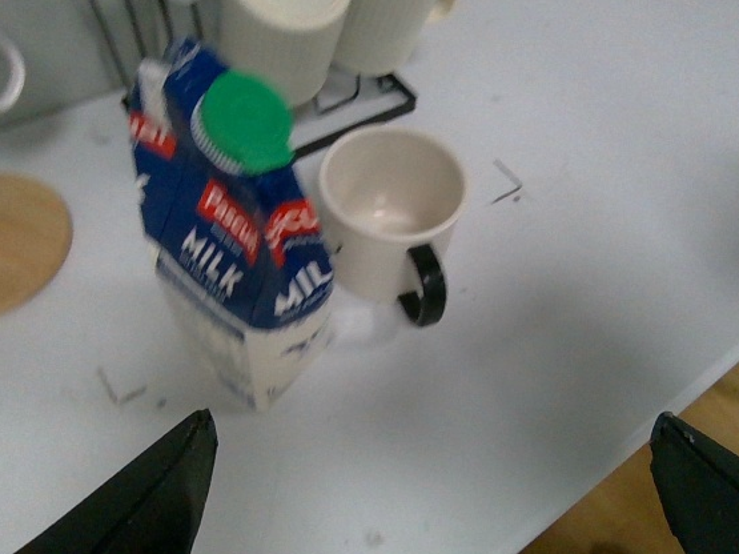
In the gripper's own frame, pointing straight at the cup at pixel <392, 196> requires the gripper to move down.
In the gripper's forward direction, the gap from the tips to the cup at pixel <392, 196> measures 29.5 centimetres.
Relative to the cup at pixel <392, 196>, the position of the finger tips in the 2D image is lower.
